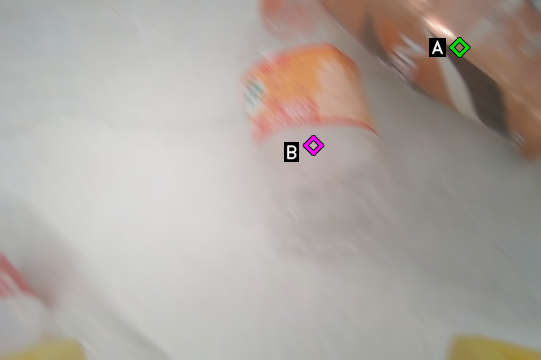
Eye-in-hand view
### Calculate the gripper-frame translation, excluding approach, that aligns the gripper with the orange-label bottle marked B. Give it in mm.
right: 20 mm, up: 30 mm

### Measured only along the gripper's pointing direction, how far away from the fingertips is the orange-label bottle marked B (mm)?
80 mm

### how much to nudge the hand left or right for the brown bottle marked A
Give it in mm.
right: 77 mm

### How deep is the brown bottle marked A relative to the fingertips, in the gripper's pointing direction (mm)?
97 mm

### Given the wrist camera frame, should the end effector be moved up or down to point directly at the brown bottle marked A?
up

